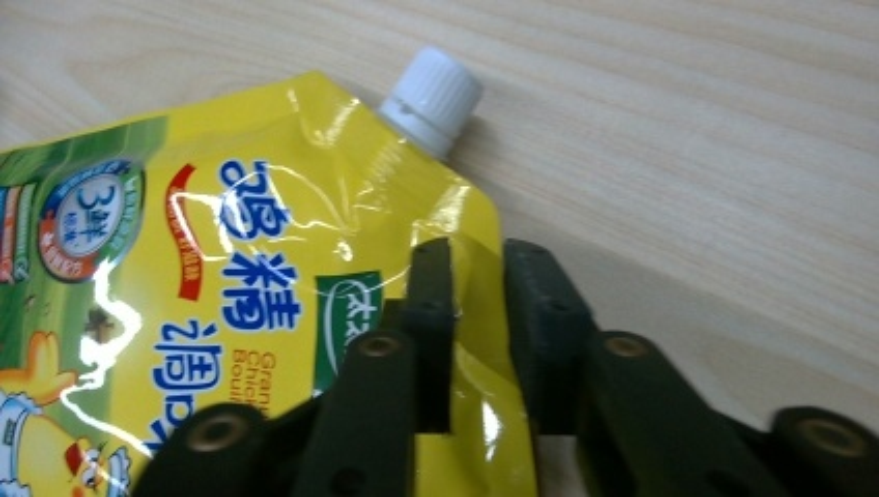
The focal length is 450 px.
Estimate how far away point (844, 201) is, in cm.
10.1
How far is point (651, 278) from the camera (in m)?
0.11
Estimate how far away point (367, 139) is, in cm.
11.5
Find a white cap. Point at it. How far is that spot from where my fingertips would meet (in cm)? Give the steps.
Where the fingertips would meet: at (473, 282), depth ≈ 11.2 cm
White cap: at (428, 106), depth ≈ 11.2 cm
Forward = object depth - fingertip depth = 11.2 - 11.2 = 0.0 cm
Right of the fingertips ≈ -1.1 cm
Down from the fingertips ≈ -4.4 cm
Straight-line distance = sqrt(forward^2 + right^2 + down^2) = sqrt(0.0^2 + (-1.1)^2 + (-4.4)^2) = 4.5 cm
